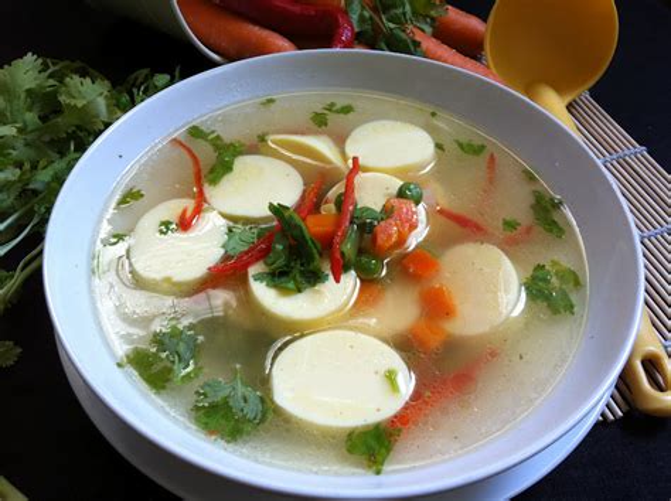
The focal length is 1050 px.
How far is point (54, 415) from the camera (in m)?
0.34
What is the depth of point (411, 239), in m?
0.38
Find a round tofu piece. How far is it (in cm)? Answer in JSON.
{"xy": [340, 379], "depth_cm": 32.6}
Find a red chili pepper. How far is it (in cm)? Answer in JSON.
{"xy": [344, 221], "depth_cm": 35.6}
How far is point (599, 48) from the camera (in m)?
0.46
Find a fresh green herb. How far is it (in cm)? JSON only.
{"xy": [292, 255], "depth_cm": 35.4}
